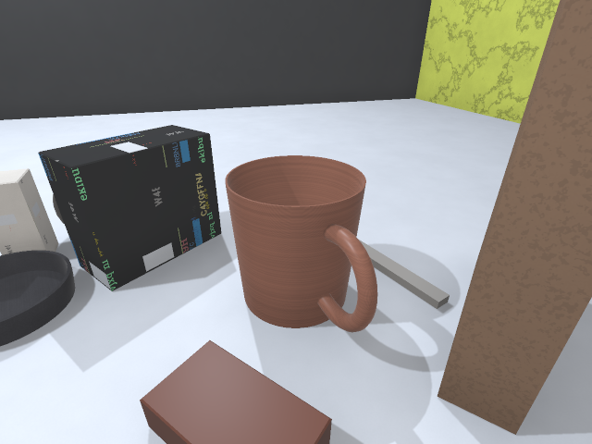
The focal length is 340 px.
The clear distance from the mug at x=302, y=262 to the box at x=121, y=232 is 0.063 m.
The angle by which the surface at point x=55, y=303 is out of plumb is 7 deg.
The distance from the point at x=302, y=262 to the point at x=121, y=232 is 0.141 m.
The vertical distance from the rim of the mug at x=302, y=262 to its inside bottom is 0.086 m.
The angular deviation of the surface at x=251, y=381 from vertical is 90 deg.
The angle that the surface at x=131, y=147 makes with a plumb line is 89 deg.
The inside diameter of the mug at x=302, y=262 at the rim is 0.085 m.
